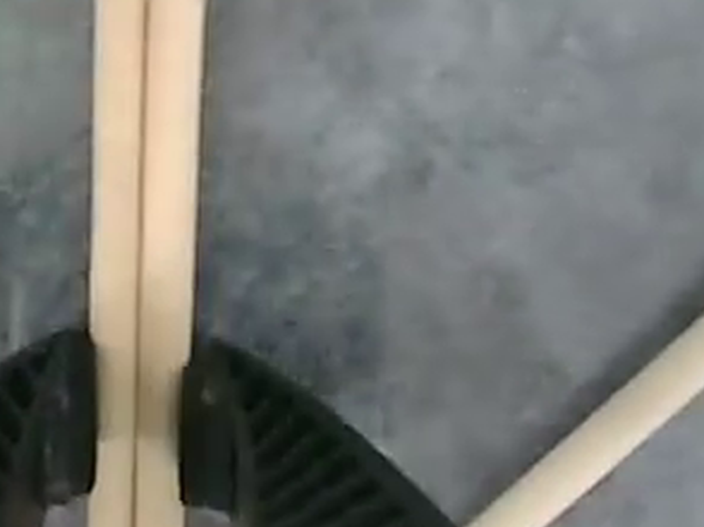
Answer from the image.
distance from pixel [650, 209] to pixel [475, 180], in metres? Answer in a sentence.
The actual distance between pixel [650, 209] and pixel [475, 180] is close to 0.019 m.
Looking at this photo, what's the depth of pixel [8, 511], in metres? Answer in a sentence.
Measured from the camera, pixel [8, 511] is 0.096 m away.
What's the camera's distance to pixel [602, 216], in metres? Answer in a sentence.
From the lens, pixel [602, 216] is about 0.119 m away.
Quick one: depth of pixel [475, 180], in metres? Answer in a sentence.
Along the camera's viewing axis, pixel [475, 180] is 0.117 m out.
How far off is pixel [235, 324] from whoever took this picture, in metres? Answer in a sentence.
The scene depth at pixel [235, 324] is 0.119 m.
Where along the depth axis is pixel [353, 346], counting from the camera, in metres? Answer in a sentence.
Looking through the camera, pixel [353, 346] is about 0.122 m away.
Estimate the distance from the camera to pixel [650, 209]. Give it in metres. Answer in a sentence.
The range from the camera to pixel [650, 209] is 0.120 m.
